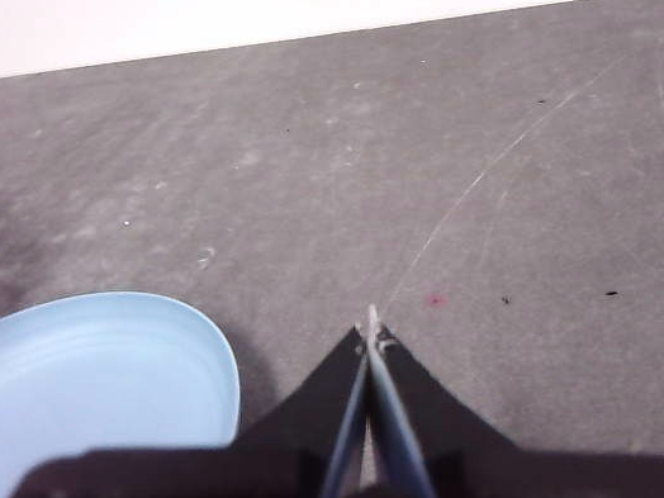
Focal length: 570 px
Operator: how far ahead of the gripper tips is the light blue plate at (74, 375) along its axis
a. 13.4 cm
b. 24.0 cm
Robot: a.
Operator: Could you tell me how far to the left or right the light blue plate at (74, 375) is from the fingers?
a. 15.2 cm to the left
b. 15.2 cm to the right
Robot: a.
